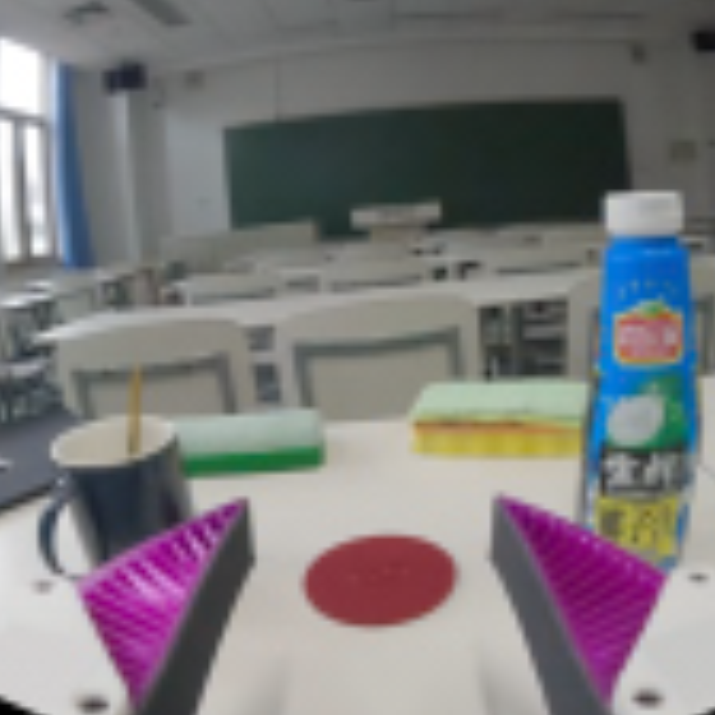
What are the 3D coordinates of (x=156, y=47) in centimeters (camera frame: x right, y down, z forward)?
(-207.6, -307.4, 476.7)

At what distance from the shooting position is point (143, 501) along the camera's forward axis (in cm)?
27.0

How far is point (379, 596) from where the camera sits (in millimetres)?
289

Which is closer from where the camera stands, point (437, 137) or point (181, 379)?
point (181, 379)

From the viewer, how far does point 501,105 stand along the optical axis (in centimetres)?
532.2

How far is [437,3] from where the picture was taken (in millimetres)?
4396

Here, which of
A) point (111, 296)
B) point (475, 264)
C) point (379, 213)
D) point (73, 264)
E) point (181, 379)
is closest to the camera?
point (181, 379)

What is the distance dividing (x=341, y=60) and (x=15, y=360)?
466.6 centimetres

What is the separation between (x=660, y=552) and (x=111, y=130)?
644.8 cm

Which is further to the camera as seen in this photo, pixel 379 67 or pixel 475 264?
pixel 379 67

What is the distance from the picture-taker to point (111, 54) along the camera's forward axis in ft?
15.38

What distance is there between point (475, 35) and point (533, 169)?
162.3cm

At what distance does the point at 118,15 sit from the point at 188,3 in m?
0.63

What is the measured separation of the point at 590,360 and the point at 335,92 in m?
5.19

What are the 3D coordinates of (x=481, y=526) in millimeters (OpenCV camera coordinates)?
(80, 112, 349)

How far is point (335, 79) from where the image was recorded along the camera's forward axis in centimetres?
547.2

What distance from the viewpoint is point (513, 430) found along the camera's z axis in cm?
43.5

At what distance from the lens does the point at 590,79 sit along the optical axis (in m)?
5.28

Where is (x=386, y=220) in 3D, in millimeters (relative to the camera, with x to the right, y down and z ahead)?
(235, -1122, 4492)

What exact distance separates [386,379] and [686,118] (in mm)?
6210

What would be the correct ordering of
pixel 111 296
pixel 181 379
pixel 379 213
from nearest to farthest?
pixel 181 379, pixel 111 296, pixel 379 213

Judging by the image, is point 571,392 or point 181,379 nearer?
point 571,392

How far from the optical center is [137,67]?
5.20 metres
